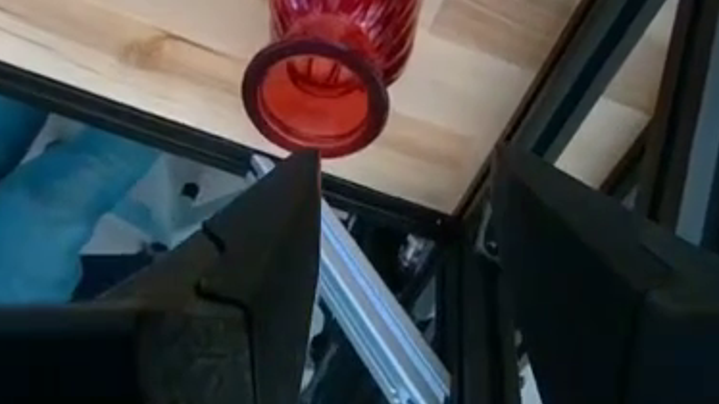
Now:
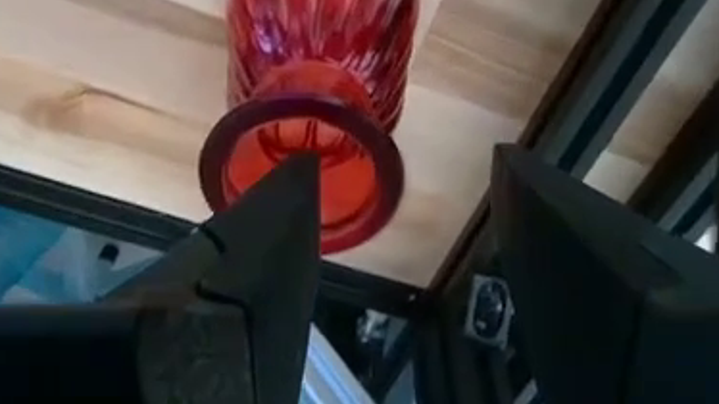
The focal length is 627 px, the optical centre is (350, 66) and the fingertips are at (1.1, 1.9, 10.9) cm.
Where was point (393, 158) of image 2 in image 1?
[385, 87]
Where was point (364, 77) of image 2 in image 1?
[367, 28]
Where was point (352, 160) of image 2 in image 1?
[356, 92]
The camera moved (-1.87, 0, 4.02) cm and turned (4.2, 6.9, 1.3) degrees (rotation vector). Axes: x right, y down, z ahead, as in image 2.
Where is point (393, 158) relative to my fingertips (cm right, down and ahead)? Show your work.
In image 1: (385, 87)
Lens distortion: small
Without the rotation = (385, 87) rotated by (-4.2, -6.9, -1.3) degrees = (310, 133)
Disparity in x = 310 - 393 = -83 px
Pixels from centre = 310 - 350 = -40 px
Depth = (focal length * move right - pixels from centre * move ahead) / disparity = (627 * (-1.87) - (-40) * 4.02) / (-83) = (-1172.49 - (-160.8)) / (-83) = -1011.69 / (-83) = 12.2 cm
Right of the camera = (x - centre x) * depth / focal length = (393 - 350) * 12.2 / 627 = 0.8 cm
Down from the camera = (y - centre y) * depth / focal length = (158 - 66) * 12.2 / 627 = 1.8 cm
Offset = (right, down, depth) - fingertips = (0.8, 1.8, 12.2) - (1.1, 1.9, 10.9) = (-0.3, -0.1, 1.3) cm
Between the fingers? maybe
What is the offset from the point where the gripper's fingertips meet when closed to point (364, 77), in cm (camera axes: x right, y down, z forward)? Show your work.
In image 1: (367, 28)
Lens distortion: small
Without the rotation = (367, 28) rotated by (-4.2, -6.9, -1.3) degrees = (291, 74)
Disparity in x = 291 - 364 = -73 px
Pixels from centre = 291 - 350 = -59 px
Depth = (focal length * move right - pixels from centre * move ahead) / disparity = (627 * (-1.87) - (-59) * 4.02) / (-73) = (-1172.49 - (-237.18)) / (-73) = -935.31 / (-73) = 12.8 cm
Right of the camera = (x - centre x) * depth / focal length = (364 - 350) * 12.8 / 627 = 0.3 cm
Down from the camera = (y - centre y) * depth / focal length = (77 - 66) * 12.8 / 627 = 0.2 cm
Offset = (right, down, depth) - fingertips = (0.3, 0.2, 12.8) - (1.1, 1.9, 10.9) = (-0.8, -1.7, 1.9) cm
Between the fingers? no
